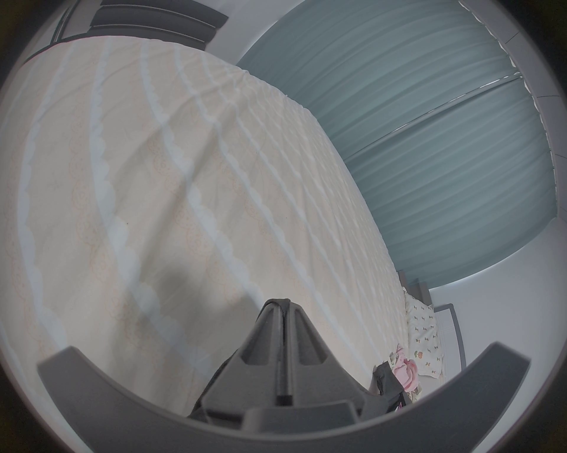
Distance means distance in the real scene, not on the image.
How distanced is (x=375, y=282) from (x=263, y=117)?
612 mm

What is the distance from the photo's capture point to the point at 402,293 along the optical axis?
100.3 centimetres

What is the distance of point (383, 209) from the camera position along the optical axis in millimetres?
1263

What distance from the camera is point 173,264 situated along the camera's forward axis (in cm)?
10.1

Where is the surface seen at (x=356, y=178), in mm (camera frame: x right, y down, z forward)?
(672, -437, 1281)

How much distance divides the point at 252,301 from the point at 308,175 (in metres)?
0.315

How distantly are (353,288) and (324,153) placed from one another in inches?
20.97

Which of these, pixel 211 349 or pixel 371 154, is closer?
pixel 211 349

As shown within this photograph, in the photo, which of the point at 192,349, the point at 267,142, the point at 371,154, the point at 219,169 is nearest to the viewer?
the point at 192,349

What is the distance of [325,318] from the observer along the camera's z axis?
208 mm

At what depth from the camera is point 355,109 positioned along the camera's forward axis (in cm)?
104.3

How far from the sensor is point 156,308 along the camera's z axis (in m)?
0.080

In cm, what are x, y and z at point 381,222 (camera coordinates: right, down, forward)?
(94.7, -4.1, 132.0)

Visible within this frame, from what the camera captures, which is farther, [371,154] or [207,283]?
[371,154]

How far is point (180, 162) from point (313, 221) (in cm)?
23.2

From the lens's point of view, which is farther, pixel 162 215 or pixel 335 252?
pixel 335 252

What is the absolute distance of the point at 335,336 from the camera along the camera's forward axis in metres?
0.207

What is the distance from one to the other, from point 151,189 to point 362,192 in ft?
4.913

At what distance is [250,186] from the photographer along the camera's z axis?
0.646 ft

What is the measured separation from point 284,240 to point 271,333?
0.148m

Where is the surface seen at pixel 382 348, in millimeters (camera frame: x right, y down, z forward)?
(312, 379, 343)

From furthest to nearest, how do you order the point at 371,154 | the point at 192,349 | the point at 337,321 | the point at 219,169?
the point at 371,154, the point at 337,321, the point at 219,169, the point at 192,349

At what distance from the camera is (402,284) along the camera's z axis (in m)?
1.231
